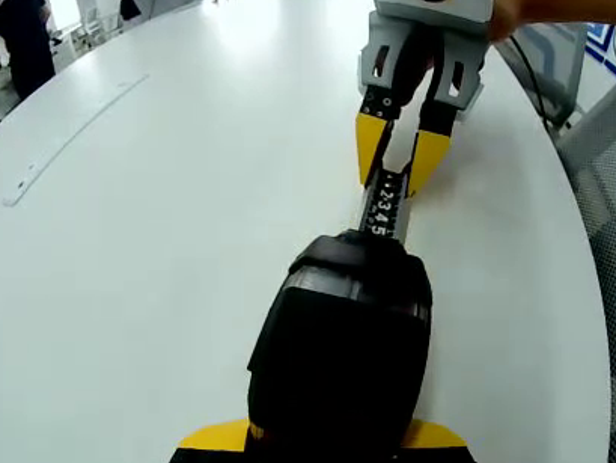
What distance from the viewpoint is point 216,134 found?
0.289 m

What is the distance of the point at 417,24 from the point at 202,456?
26.0 centimetres

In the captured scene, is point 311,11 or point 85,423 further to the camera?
point 311,11

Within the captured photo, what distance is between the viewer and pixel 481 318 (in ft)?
0.522

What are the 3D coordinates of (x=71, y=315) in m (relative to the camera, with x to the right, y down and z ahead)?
(-0.168, 0.052, 0.172)

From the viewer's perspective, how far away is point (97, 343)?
0.525 ft

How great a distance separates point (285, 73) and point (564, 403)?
1.439 feet

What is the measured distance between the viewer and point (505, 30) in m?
0.180

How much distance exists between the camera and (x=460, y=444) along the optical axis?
0.240ft

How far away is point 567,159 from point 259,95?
35.7cm

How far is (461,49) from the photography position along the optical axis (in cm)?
17.6

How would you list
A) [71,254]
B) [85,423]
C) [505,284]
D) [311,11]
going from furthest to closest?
[311,11]
[71,254]
[505,284]
[85,423]

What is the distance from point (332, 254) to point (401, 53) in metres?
0.178

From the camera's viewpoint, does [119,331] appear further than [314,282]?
Yes

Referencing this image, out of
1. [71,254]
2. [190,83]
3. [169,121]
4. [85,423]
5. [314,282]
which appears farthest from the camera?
[190,83]

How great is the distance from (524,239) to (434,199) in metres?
0.076

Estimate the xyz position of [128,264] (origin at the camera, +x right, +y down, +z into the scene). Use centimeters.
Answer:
(-12.6, 1.9, 19.7)

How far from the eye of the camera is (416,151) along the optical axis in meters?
0.197

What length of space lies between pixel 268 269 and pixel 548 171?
27.9 cm

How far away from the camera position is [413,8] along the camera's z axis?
0.519 ft

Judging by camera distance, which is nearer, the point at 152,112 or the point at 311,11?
the point at 152,112

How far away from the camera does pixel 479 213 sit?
21.1 cm

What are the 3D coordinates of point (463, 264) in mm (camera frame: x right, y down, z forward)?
(98, 19, 184)
